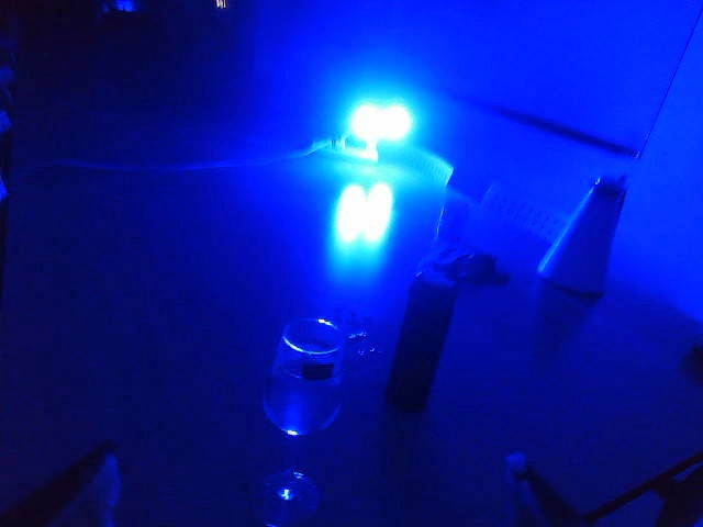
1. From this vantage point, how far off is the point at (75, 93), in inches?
The point at (75, 93) sits 86.1 inches from the camera.
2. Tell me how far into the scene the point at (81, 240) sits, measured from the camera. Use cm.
In this image, the depth of the point at (81, 240) is roughly 103.6 centimeters.
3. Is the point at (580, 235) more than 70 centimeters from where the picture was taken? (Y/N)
Y
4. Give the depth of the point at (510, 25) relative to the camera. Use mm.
Along the camera's viewing axis, the point at (510, 25) is 1799 millimeters out.
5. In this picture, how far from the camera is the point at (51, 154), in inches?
From where the picture was taken, the point at (51, 154) is about 57.8 inches away.
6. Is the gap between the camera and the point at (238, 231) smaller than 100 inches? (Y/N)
Y
